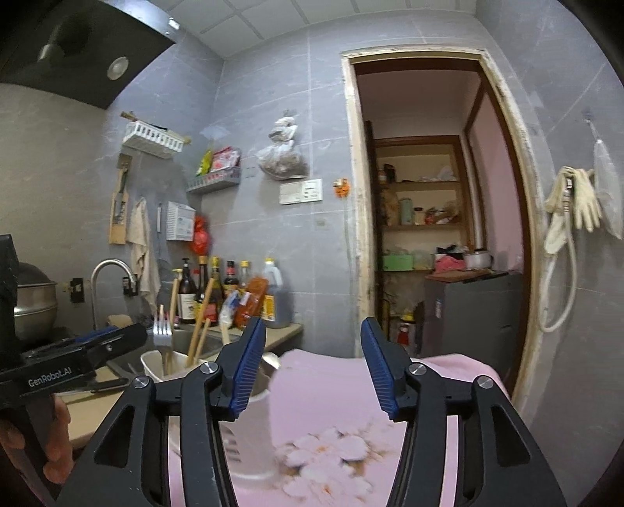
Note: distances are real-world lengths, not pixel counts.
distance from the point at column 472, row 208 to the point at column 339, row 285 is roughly 158.9cm
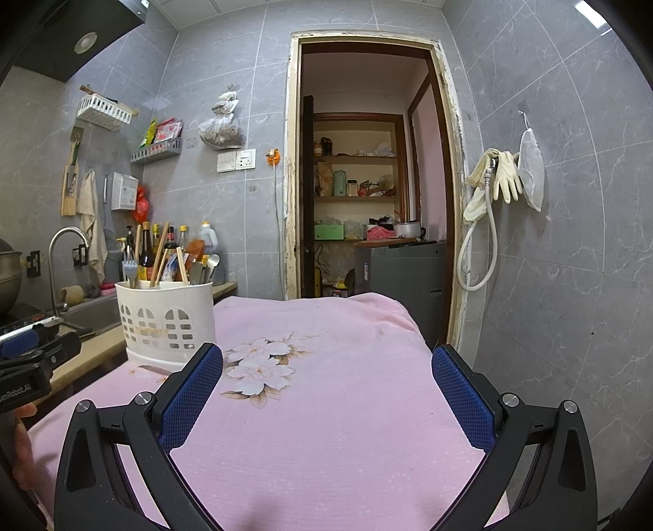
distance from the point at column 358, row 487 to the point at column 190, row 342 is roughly 26.2cm
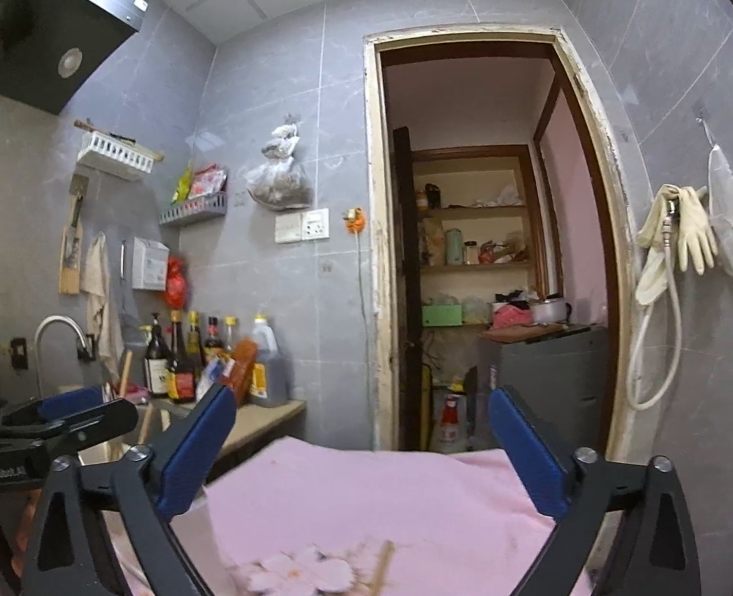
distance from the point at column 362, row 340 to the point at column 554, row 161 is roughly 154.9cm
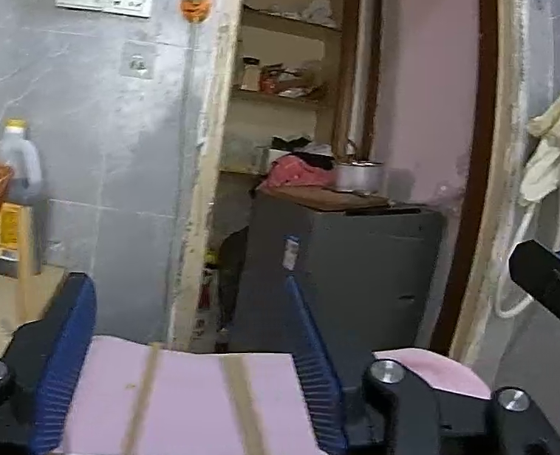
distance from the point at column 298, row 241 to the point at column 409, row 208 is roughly 37.3cm
